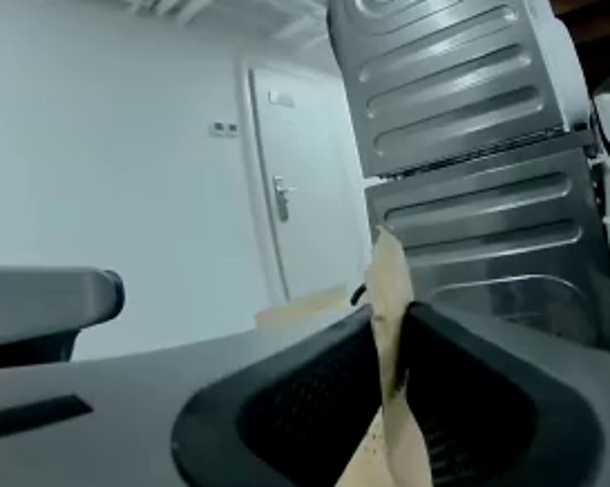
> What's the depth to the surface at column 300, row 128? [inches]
104.7 inches.
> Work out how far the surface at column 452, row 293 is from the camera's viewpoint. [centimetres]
69.6 centimetres.
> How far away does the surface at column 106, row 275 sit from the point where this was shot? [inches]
6.5 inches.
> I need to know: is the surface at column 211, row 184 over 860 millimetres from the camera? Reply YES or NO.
YES.
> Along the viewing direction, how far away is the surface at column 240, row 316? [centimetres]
226.2 centimetres.
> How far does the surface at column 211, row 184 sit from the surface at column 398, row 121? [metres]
1.664 metres.
